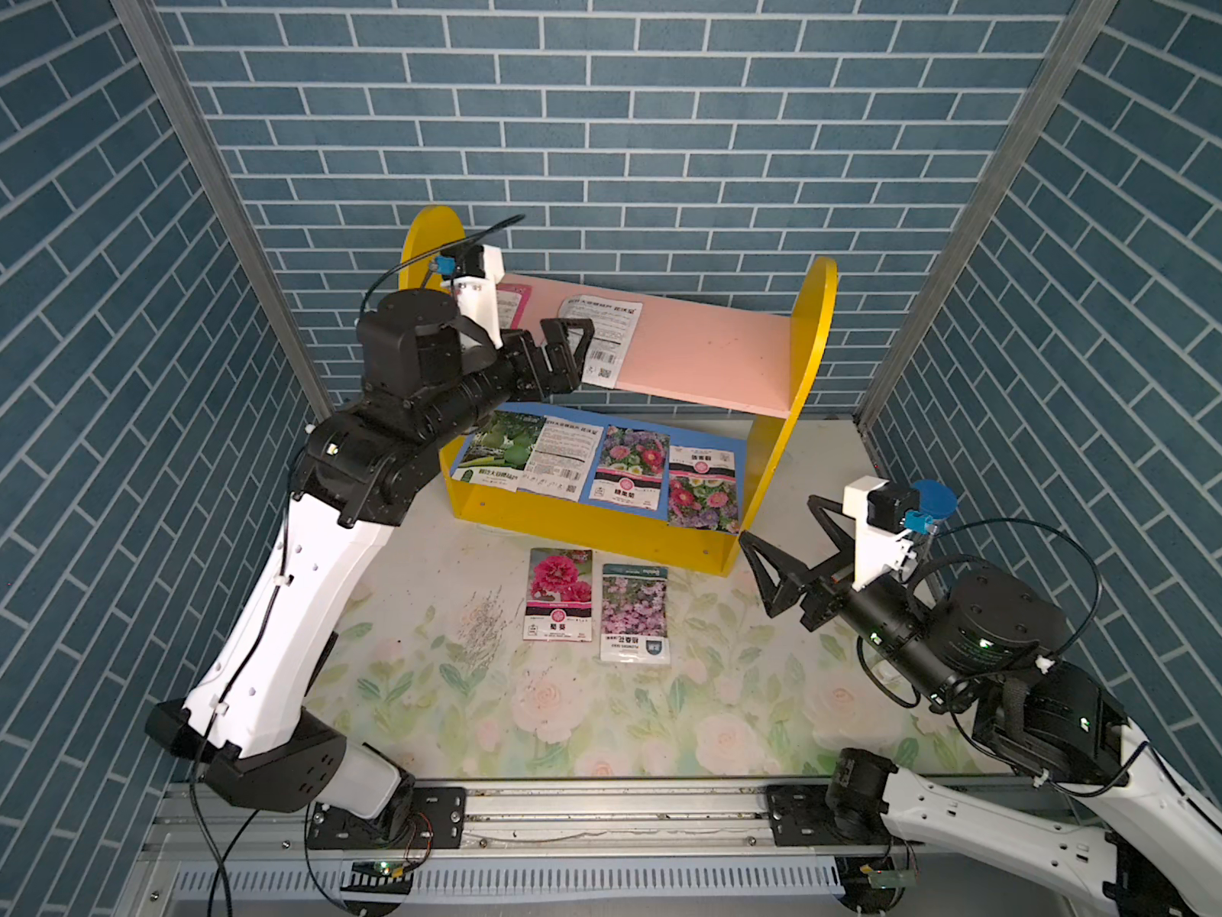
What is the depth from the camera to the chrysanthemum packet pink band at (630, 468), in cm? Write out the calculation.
Edges: (595, 460), (666, 475)
True size ≈ 12.3 cm
Apparent size = √((666 - 595)² + (475 - 460)²) = 73 px
Focal length ≈ 560 px
Distance = focal length · true size / apparent size = 560 · 12.3 / 73 = 94.4 cm
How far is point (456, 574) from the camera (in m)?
0.998
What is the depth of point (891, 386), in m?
1.185
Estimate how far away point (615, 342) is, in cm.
75.5
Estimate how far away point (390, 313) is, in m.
0.398
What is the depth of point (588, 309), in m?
0.790
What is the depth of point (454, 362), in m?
0.425
